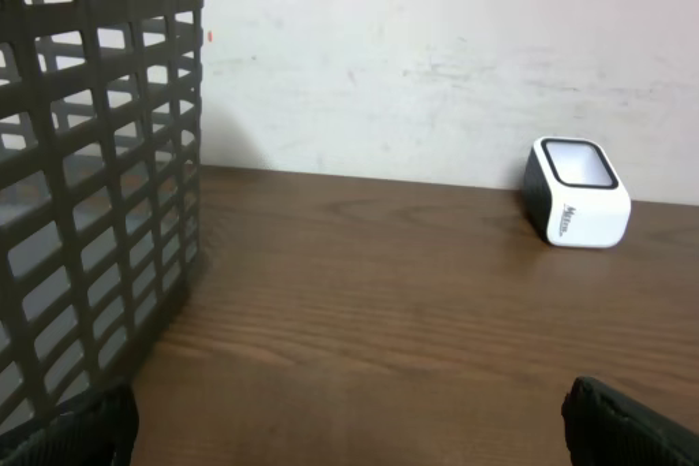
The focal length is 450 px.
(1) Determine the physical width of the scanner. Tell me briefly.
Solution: Something like 12.3 cm.
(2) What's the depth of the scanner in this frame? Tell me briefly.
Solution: Its depth is about 45.6 cm.
